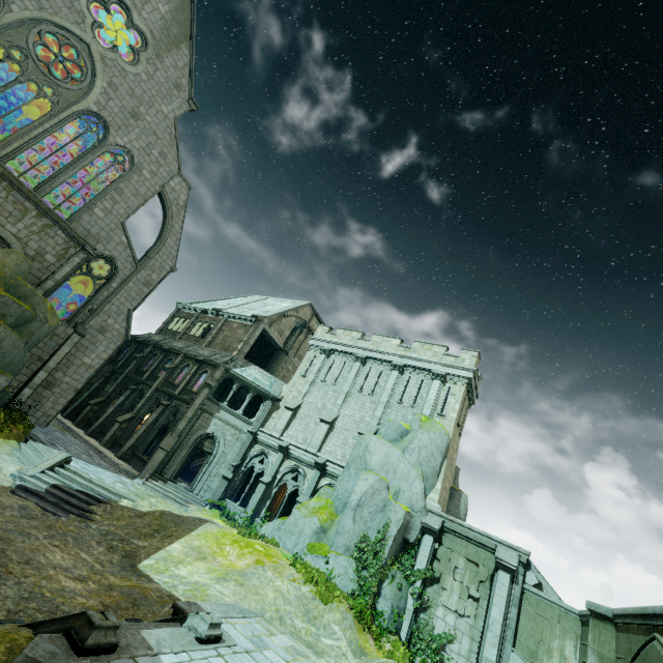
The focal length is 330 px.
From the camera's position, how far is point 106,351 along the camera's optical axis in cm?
2417

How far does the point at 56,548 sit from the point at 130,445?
47.7 ft

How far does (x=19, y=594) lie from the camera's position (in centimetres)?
738

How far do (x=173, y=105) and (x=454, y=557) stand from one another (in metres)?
35.2

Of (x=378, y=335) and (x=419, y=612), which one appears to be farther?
(x=378, y=335)

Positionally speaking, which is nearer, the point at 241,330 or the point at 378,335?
the point at 378,335

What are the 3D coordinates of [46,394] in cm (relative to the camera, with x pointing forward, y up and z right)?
(2159, -408, -1859)

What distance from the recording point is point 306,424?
24.6 meters

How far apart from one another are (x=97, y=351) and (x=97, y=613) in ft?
72.8

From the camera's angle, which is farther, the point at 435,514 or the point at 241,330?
the point at 241,330

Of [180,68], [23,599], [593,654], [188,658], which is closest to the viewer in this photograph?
[188,658]

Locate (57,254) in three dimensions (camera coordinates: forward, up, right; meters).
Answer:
(20.92, 4.87, -17.29)

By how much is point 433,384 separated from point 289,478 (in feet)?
38.6

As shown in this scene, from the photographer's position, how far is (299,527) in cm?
1825

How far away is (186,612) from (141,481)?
15034 mm

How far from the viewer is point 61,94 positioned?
2025cm

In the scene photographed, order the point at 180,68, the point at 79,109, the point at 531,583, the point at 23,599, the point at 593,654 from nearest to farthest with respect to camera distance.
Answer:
the point at 23,599
the point at 593,654
the point at 531,583
the point at 79,109
the point at 180,68

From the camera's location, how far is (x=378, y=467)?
62.1 feet

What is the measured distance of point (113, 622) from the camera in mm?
5762

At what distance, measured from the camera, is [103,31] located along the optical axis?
25812mm

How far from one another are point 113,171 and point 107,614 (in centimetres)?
3248

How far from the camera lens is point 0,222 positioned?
1862 cm

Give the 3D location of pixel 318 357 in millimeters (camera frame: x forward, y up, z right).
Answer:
(28422, -2265, -1110)
